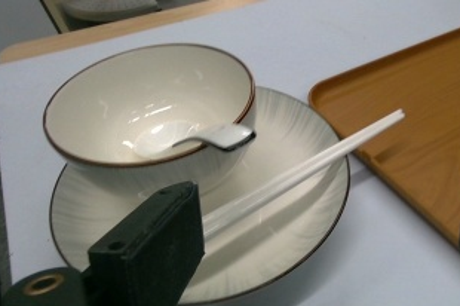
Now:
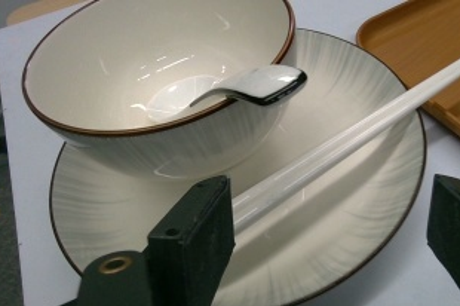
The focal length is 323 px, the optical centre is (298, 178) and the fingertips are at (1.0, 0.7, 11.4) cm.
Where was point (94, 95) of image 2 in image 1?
[94, 133]
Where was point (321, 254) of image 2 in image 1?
[267, 262]
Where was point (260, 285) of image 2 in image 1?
[219, 284]
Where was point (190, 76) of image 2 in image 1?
[172, 121]
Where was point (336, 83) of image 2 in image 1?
[289, 132]
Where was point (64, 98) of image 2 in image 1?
[73, 134]
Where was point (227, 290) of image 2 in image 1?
[193, 288]
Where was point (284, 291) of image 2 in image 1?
[236, 287]
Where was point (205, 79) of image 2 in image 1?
[184, 124]
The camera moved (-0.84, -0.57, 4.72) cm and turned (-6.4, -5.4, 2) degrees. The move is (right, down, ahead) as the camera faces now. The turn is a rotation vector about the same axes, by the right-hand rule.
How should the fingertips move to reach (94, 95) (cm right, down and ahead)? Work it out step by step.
Match in image 1: (94, 133)
Lens distortion: small
Corrected for the turn = (94, 133) rotated by (6.4, 5.4, -2) degrees = (129, 105)
Shift in x = 129 − 94 = 35 px
Pixels from centre = 129 − 298 = -169 px
Depth = (focal length × move right − pixels from centre × move ahead) / shift = (323 × (-0.84) − (-169) × 4.72) / 35 = (-271.32 − (-797.68)) / 35 = 526.36 / 35 = 15.0 cm
Right of the camera ≈ -9.6 cm
Down from the camera ≈ -3.9 cm
Offset = (right, down, depth) − fingertips = (-9.6, -3.9, 15.0) − (1.0, 0.7, 11.4) = (-10.6, -4.6, 3.6) cm
Between the fingers? no
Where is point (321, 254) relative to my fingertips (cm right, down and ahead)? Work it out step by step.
Match in image 1: (267, 262)
Lens distortion: small
Corrected for the turn = (267, 262) rotated by (6.4, 5.4, -2) degrees = (300, 225)
Shift in y = 225 − 254 = -29 px
Pixels from centre = 225 − 178 = 47 px
Depth = (focal length × move down − pixels from centre × move ahead) / shift = (323 × (-0.57) − 47 × 4.72) / (-29) = (-184.11 − 221.84) / (-29) = -405.95 / (-29) = 14.0 cm
Right of the camera = (x − centre x) × depth / focal length = (321 − 298) × 14.0 / 323 = 1.0 cm
Down from the camera = (y − centre y) × depth / focal length = (254 − 178) × 14.0 / 323 = 3.3 cm
Offset = (right, down, depth) − fingertips = (1.0, 3.3, 14.0) − (1.0, 0.7, 11.4) = (0.0, 2.6, 2.6) cm
Between the fingers? no
